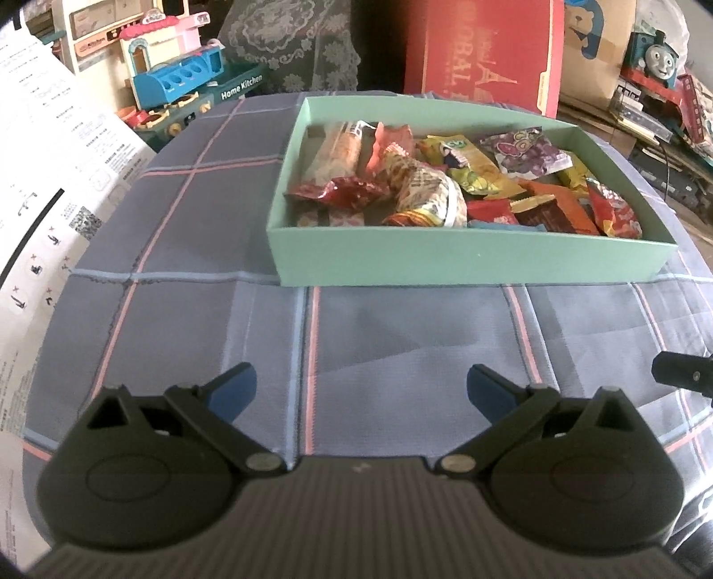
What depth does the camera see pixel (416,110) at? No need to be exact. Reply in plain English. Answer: Relative to the camera, pixel (416,110) sits at a depth of 0.36 metres.
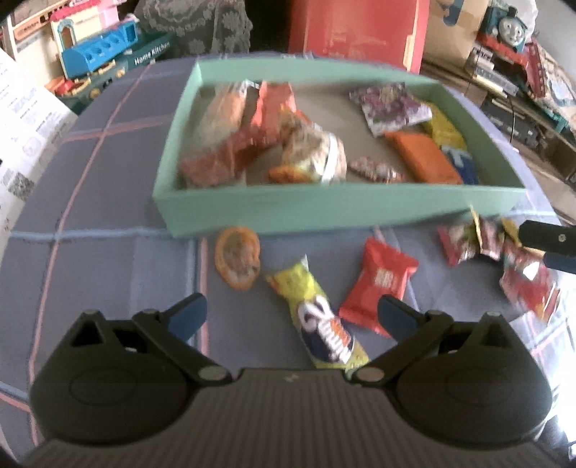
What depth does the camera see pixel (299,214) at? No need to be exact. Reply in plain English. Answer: Relative to the camera, pixel (299,214) sits at a depth of 0.20 metres.
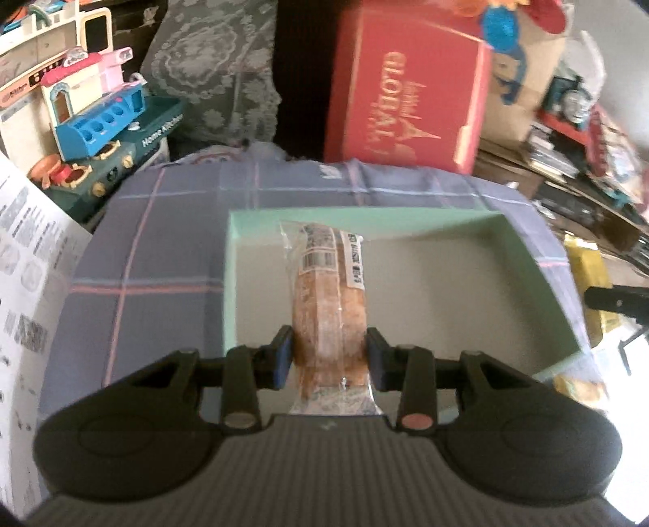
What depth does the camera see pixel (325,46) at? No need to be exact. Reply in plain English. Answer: Relative to the camera, pixel (325,46) sits at a depth of 0.61 metres.
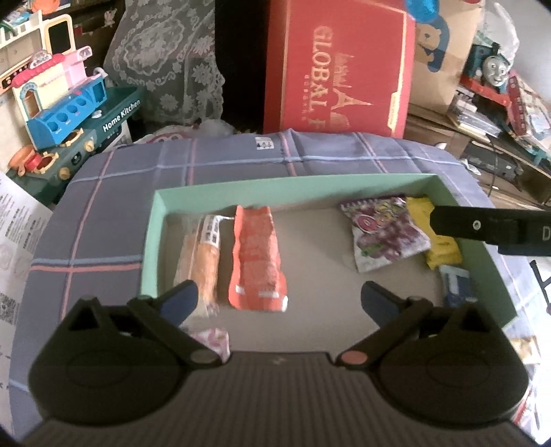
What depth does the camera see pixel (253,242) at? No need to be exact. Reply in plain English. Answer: Relative to the camera, pixel (253,242) sits at a depth of 0.27 metres.
